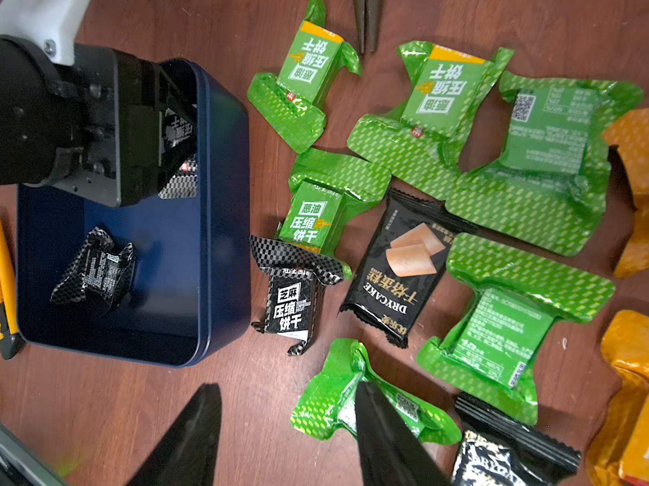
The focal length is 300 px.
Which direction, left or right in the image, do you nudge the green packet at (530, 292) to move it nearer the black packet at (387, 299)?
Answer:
Left
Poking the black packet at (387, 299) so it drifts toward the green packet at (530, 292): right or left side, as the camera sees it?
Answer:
Left
